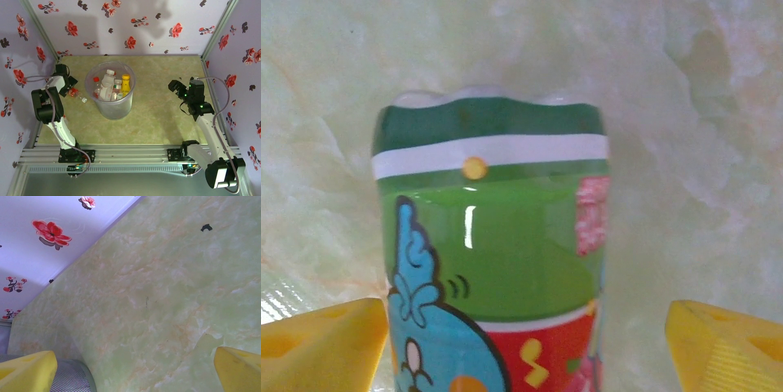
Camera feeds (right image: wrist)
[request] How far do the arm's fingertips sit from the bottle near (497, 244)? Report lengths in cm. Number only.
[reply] 3.4
